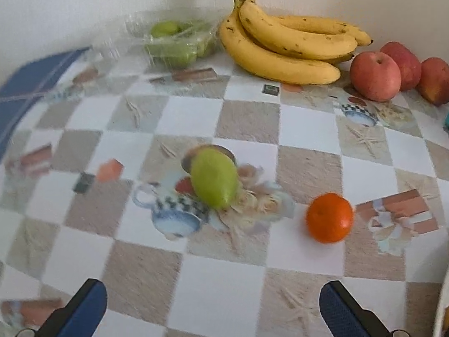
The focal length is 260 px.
Prompt: If the green pear-shaped fruit at (214, 178) shifted slightly right in the frame, would the horizontal distance between the green pear-shaped fruit at (214, 178) and the orange at (328, 217) shrink?
Response: Yes

Prompt: When the green pear-shaped fruit at (214, 178) and the orange at (328, 217) are slid together sideways, which edge of the orange at (328, 217) makes contact, left or right?
Response: Left

